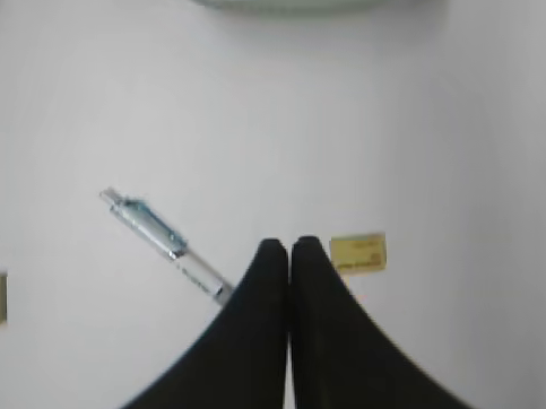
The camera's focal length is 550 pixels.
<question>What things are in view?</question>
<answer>A pen, a small yellowish rectangular block, part of a pale green object, part of a brownish object at the left edge, and black gripper fingers</answer>
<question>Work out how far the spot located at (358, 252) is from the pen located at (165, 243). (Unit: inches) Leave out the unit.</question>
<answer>4.6</answer>
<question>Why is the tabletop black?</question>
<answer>The tabletop isn't black; it's white or pale grey.</answer>
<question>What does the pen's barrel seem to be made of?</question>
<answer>Clear plastic</answer>
